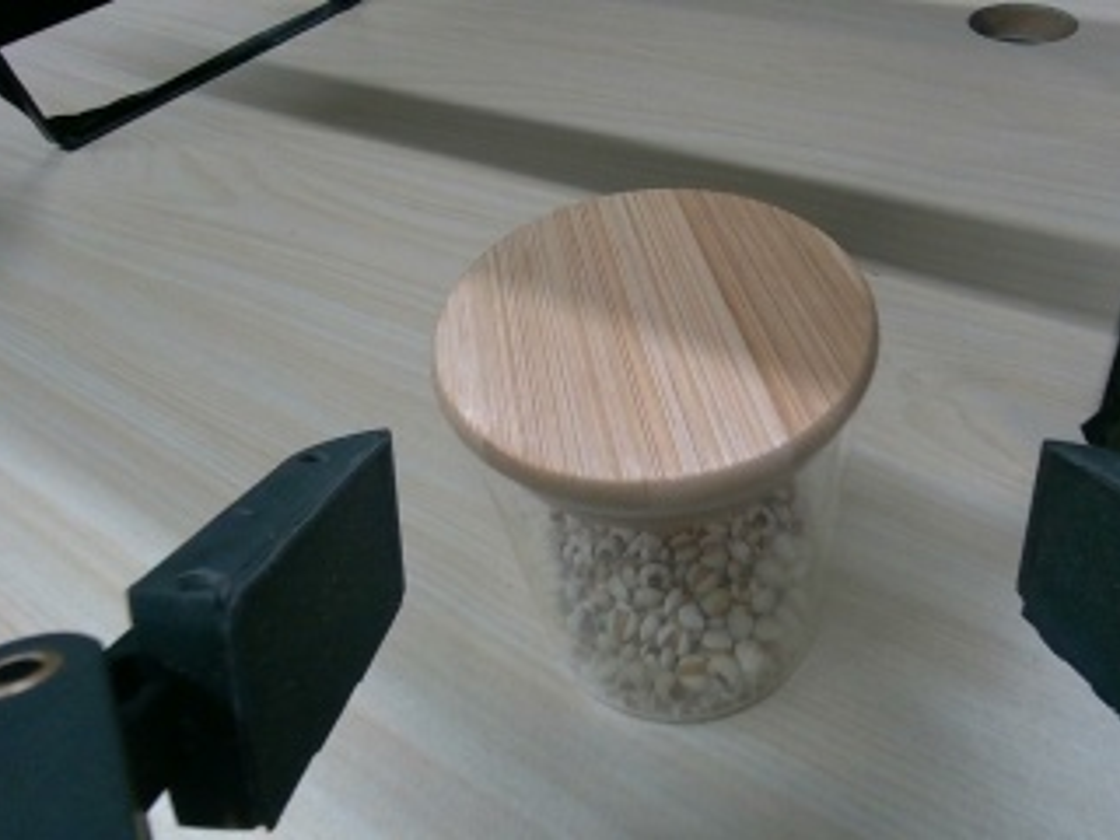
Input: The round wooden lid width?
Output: To fit around the round wooden lid, the fingers should spread 6.4 centimeters.
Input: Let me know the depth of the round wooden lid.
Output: From the lens, the round wooden lid is about 9.5 centimeters away.
